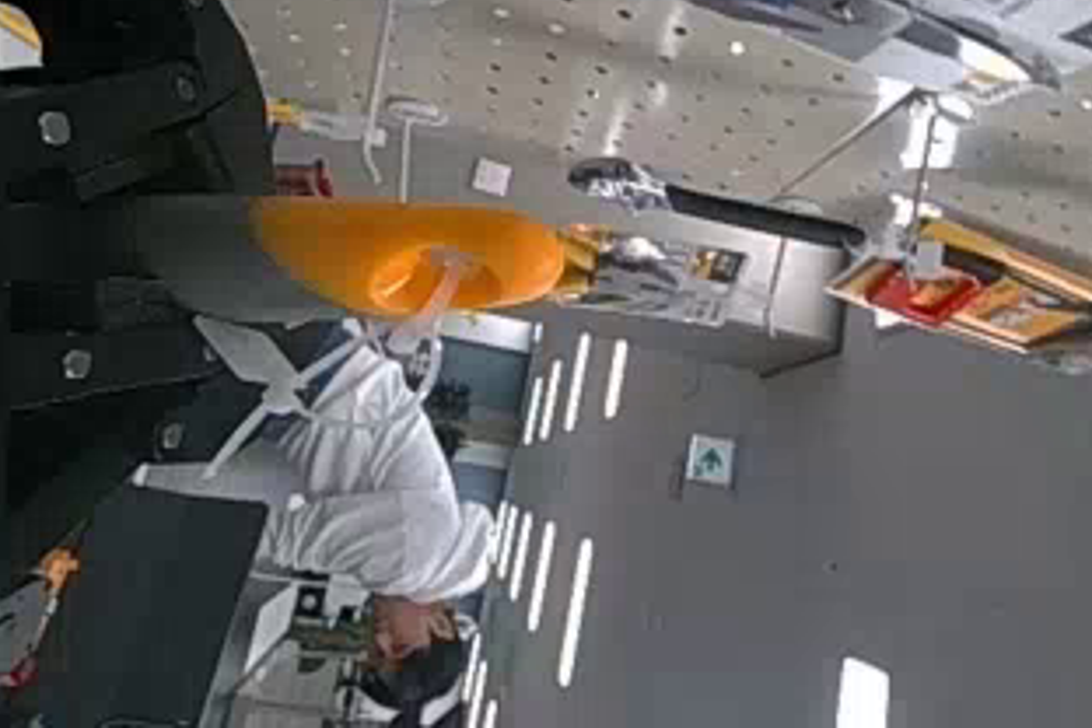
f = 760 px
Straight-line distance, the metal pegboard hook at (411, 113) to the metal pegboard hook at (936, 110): 33.3 cm.
